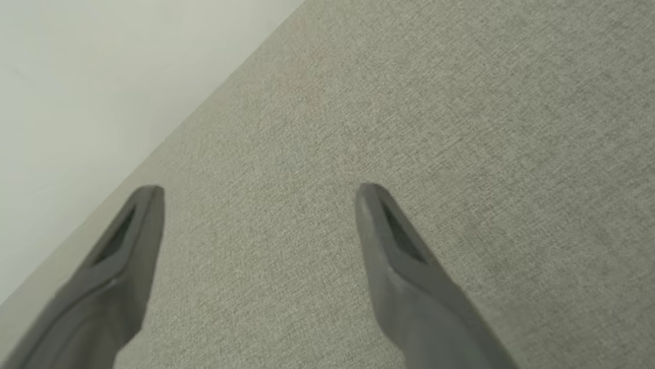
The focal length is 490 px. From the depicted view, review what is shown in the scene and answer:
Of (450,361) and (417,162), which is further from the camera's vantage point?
(417,162)

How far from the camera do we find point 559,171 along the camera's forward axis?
17.2 cm

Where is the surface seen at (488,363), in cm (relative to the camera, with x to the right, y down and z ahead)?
(2.2, 2.5, 7.2)

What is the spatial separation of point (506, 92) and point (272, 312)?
5.38 inches

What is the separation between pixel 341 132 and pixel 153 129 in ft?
1.461

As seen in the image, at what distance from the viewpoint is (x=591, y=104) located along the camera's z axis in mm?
176

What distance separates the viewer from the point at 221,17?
54.2 cm

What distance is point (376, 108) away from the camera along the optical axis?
0.794 ft

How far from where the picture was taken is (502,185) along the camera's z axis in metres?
0.182

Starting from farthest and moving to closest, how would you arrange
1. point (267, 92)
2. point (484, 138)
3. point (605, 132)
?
point (267, 92) > point (484, 138) > point (605, 132)

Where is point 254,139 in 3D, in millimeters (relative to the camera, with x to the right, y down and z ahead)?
(-48, -29, 307)

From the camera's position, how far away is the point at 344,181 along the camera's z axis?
232 mm

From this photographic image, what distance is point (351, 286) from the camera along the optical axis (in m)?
0.202

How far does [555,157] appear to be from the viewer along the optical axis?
17.5 centimetres

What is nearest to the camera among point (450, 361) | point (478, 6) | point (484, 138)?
point (450, 361)

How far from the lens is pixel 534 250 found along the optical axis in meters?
0.167

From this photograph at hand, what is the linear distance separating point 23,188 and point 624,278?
71.7 cm

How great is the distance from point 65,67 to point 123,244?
0.556 meters

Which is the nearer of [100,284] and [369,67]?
[100,284]

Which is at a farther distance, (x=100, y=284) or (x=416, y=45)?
(x=416, y=45)

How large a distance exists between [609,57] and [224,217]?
20.2cm

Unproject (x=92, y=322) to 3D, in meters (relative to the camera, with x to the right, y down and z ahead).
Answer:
(-0.036, 0.021, 0.072)

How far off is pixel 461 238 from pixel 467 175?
0.025m
